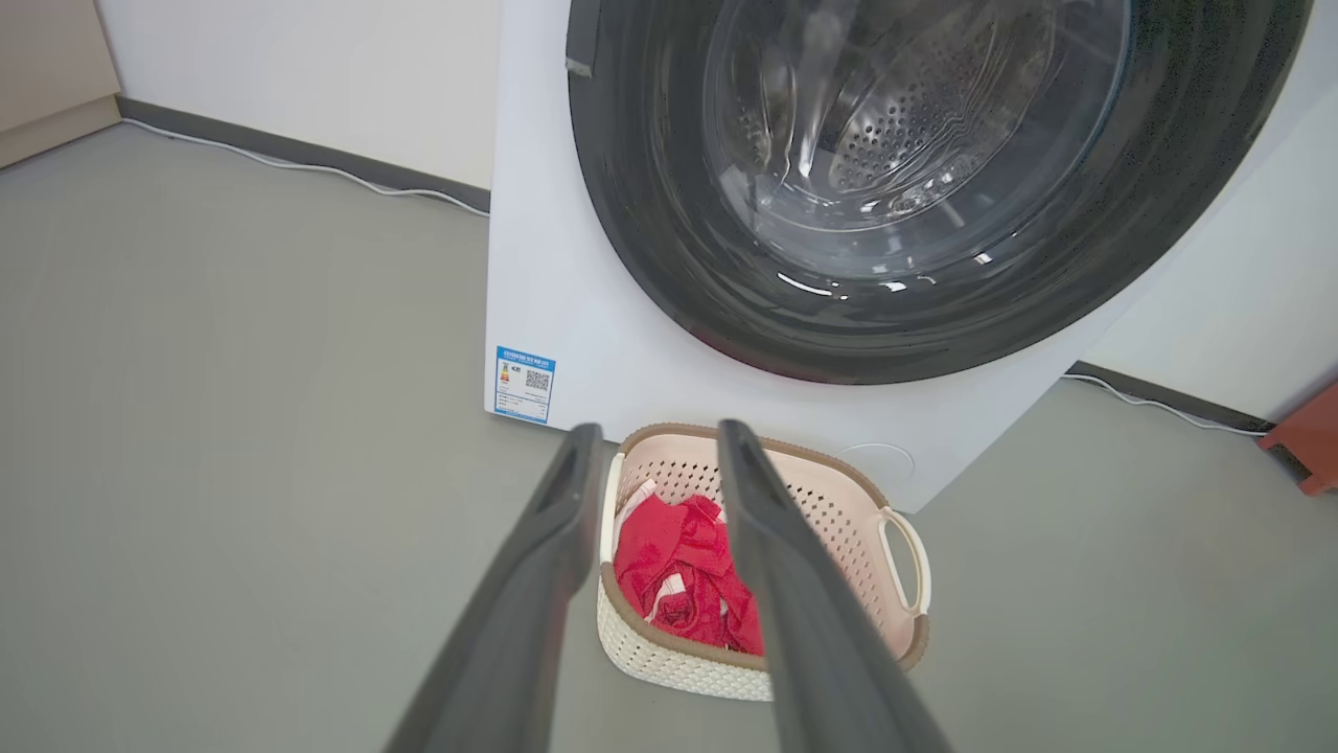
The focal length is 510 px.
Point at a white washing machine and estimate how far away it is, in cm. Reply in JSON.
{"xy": [848, 200], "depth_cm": 49.4}
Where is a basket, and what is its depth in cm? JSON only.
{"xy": [666, 453], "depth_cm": 59.1}
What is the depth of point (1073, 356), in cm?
55.0
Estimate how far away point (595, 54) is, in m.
0.370
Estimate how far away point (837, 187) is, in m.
0.488
